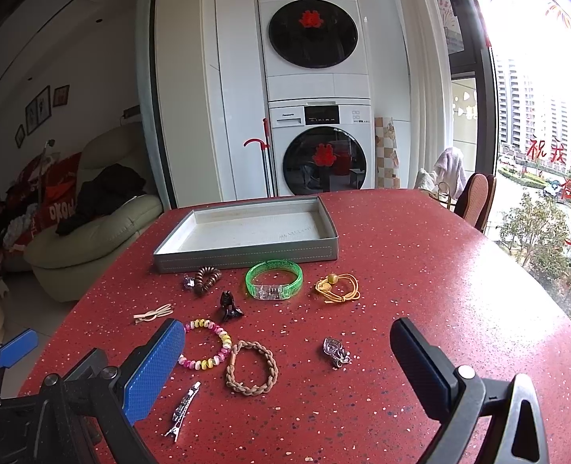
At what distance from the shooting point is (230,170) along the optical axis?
1417 millimetres

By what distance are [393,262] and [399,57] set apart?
1613mm

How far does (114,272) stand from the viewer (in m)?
0.385

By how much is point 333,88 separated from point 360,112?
8.27 inches

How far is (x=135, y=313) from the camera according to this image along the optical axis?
0.907ft

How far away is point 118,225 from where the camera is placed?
89.9 centimetres

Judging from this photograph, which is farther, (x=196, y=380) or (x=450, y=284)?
(x=450, y=284)

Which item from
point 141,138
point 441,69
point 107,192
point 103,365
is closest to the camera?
point 103,365

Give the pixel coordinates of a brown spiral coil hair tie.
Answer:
(207, 279)

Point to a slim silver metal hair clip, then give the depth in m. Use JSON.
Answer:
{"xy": [182, 409], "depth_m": 0.152}

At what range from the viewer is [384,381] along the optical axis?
0.554ft

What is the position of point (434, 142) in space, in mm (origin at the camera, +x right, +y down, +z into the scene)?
(765, -481, 1032)

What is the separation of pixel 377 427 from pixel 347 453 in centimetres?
3.1

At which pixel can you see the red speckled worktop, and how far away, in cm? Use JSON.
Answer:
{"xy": [431, 281], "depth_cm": 28.1}

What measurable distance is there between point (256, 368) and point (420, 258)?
283 mm

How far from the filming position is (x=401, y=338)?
8.8 centimetres

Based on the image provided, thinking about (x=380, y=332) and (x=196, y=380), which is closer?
(x=196, y=380)

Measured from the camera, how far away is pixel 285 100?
122.6 centimetres

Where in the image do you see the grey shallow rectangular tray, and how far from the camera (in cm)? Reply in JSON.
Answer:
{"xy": [250, 256], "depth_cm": 34.7}

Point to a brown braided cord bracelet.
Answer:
(252,368)

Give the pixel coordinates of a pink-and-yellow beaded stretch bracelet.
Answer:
(205, 343)

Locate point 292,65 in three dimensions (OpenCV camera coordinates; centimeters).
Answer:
(3.6, -94.0, 113.7)

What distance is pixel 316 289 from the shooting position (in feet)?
0.915
